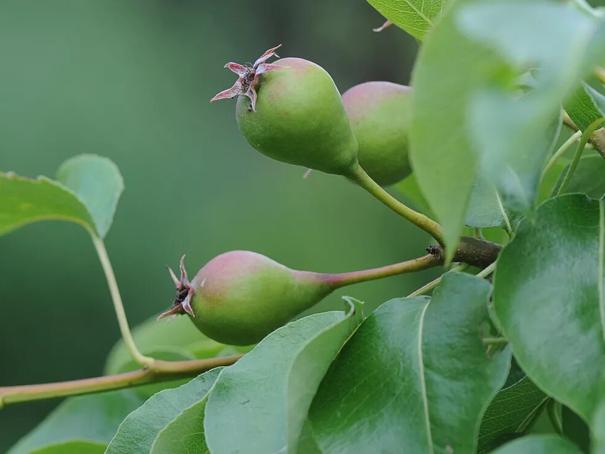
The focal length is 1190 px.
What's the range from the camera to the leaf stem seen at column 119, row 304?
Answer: Around 0.267 m.
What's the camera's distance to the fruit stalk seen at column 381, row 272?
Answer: Around 0.218 m.
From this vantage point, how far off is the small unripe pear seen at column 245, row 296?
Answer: Around 0.221 m.
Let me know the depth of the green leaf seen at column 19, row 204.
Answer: Around 0.281 m.
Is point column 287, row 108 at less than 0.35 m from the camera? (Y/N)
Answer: Y.
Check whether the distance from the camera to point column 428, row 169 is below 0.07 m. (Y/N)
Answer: N.
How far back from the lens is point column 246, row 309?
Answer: Around 0.221 m.
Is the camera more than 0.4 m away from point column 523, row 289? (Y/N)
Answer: N.
